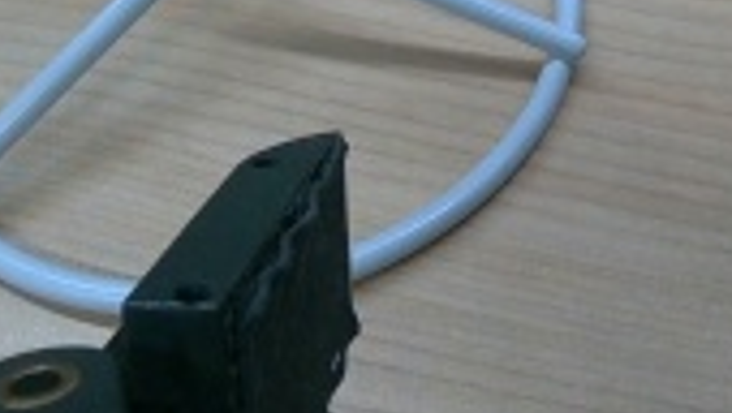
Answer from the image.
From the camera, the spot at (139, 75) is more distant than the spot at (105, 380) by 12.2cm.
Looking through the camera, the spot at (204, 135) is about 18.1cm away.
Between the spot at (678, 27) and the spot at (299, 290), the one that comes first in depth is the spot at (299, 290).
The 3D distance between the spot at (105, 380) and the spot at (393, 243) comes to 9.0cm.
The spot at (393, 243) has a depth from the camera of 15.6cm.
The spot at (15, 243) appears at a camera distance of 17.4cm.
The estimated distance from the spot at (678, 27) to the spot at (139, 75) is 10.6cm.
